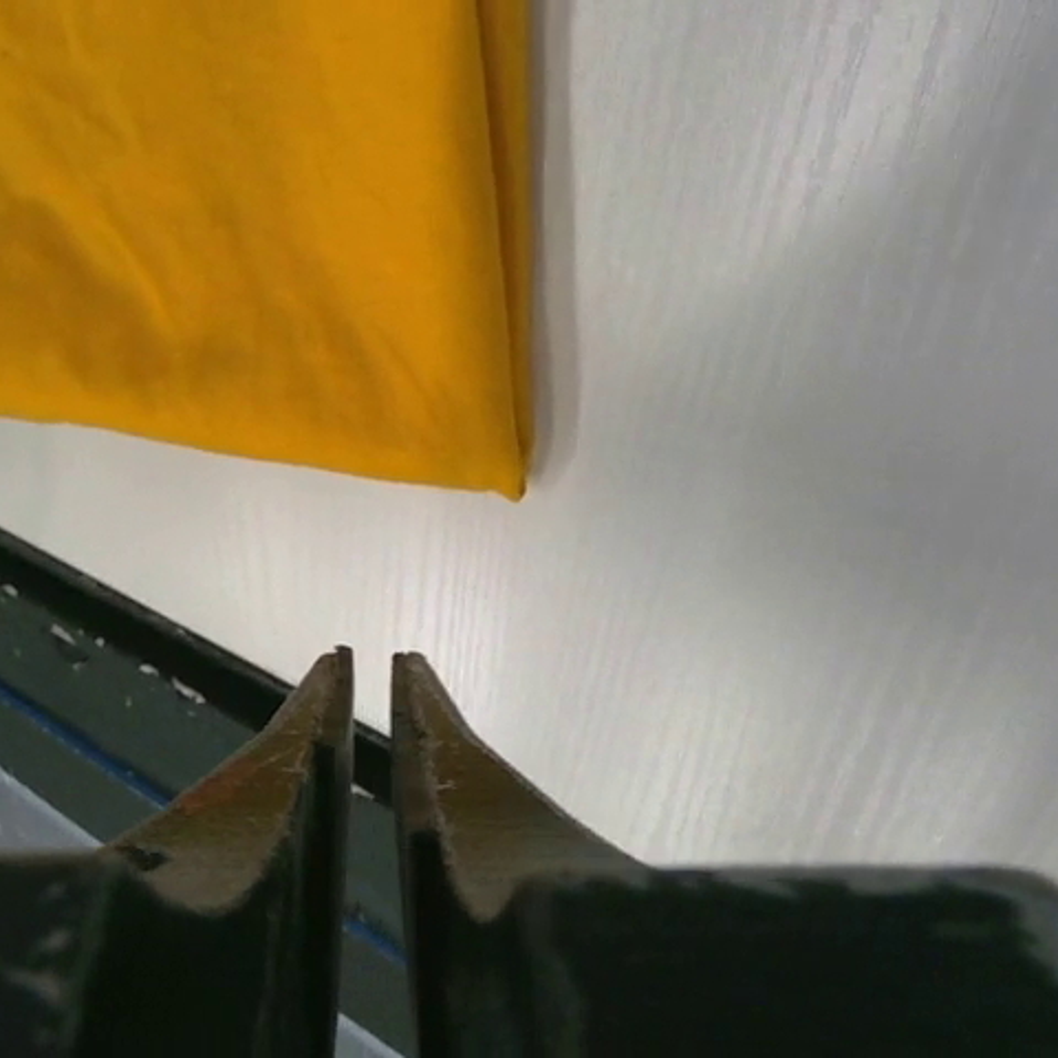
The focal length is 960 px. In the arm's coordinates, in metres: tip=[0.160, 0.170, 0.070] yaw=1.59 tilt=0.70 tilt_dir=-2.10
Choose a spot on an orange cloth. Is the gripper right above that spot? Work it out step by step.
Orange cloth: pixel (146, 219)
Spot straight below the gripper: (547, 519)
Gap right in the picture ≈ -0.104 m
Gap up in the picture ≈ 0.046 m
Picture right, in the arm's axes = (cos(yaw), sin(yaw)) = (cos(1.59), sin(1.59)) = (-0.019, 1.000)
Picture up, in the arm's axes = (-sin(yaw), cos(yaw)) = (-1.000, -0.019)
Move = gap right × picture right + gap up × picture up = -0.104 × (-0.019, 1.000) + 0.046 × (-1.000, -0.019) = (-0.044, -0.105) m
Goal = tip + move = (0.160, 0.170) + (-0.044, -0.105) = (0.116, 0.065) m
Distance to move = √((-0.044)² + (-0.105)²) = 0.114 m
Lined up (within 0.02 m)? 0.114 ≥ 0.02, so no
